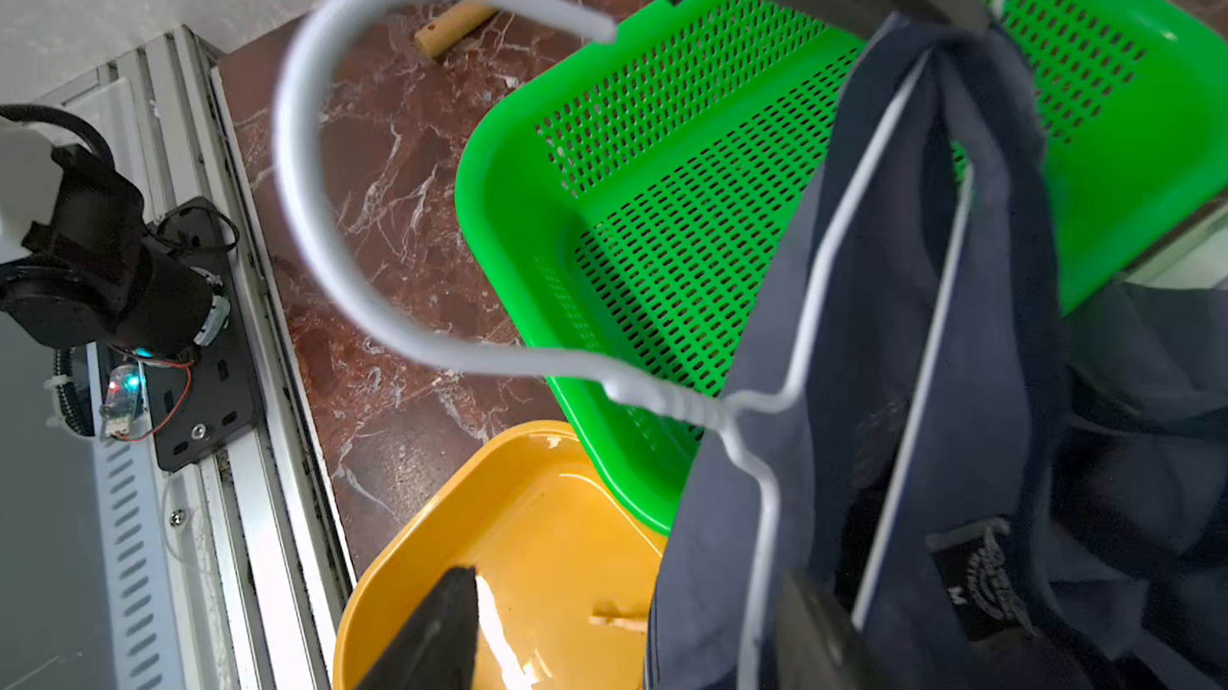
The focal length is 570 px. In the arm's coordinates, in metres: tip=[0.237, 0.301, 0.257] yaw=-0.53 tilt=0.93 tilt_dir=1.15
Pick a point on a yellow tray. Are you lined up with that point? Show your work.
Yellow tray: pixel (527, 519)
Where the gripper would land if lowered vertically: (688, 578)
Offset right in the image: about -0.093 m
Offset up in the image: about 0.029 m
Image right, in the arm's axes = (cos(yaw), sin(yaw)) = (cos(-0.53), sin(-0.53)) = (0.863, -0.506)
Image up, in the arm's axes = (-sin(yaw), cos(yaw)) = (0.506, 0.863)
Move = offset right * image right + offset up * image up = -0.093 * (0.863, -0.506) + 0.029 * (0.506, 0.863) = (-0.066, 0.072) m
Goal = tip + move = (0.237, 0.301) + (-0.066, 0.072) = (0.171, 0.373) m
Distance to move = sqrt((-0.066)^2 + 0.072^2) = 0.098 m
Lined up (within 0.02 m)? 0.098 >= 0.02, so no
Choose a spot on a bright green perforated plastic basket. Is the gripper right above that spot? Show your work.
Bright green perforated plastic basket: pixel (633, 172)
Where the gripper would land if lowered vertically: (688, 578)
Offset right in the image: about -0.028 m
Offset up in the image: about 0.244 m
Image right, in the arm's axes = (cos(yaw), sin(yaw)) = (cos(-0.53), sin(-0.53)) = (0.863, -0.506)
Image up, in the arm's axes = (-sin(yaw), cos(yaw)) = (0.506, 0.863)
Move = offset right * image right + offset up * image up = -0.028 * (0.863, -0.506) + 0.244 * (0.506, 0.863) = (0.099, 0.225) m
Goal = tip + move = (0.237, 0.301) + (0.099, 0.225) = (0.336, 0.526) m
Distance to move = sqrt(0.099^2 + 0.225^2) = 0.246 m
Lined up (within 0.02 m)? 0.246 >= 0.02, so no
